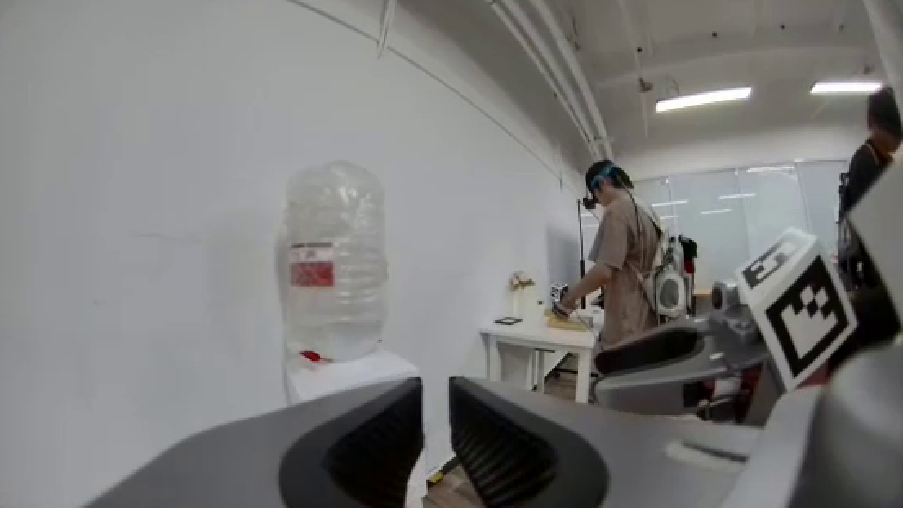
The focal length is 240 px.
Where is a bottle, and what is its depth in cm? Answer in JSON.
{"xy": [335, 203], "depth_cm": 52.1}
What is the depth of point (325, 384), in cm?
46.9
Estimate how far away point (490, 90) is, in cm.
161.2
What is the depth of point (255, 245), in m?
0.592
